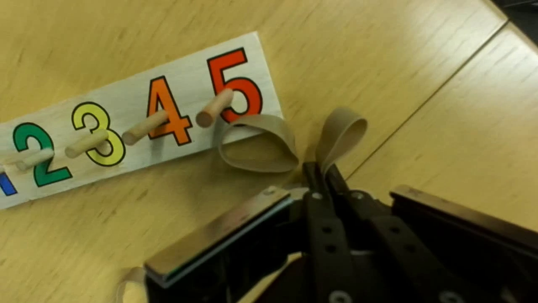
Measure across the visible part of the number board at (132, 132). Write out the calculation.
Physical size ≈ 5.3 cm
Endpoints: (115, 82), (144, 167)
Size in the image = √((144 − 115)² + (167 − 82)²) = 90 px
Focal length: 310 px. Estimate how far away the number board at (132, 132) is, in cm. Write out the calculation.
Depth = focal length × physical size ÷ size in the image = 310 × 5.3 ÷ 90 = 18.3 cm
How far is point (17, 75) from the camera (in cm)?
19.2
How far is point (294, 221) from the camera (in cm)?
12.0
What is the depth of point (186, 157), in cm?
20.0
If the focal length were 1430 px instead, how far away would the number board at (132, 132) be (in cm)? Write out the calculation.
Depth = focal length × physical size ÷ size in the image = 1430 × 5.3 ÷ 90 = 84.2 cm
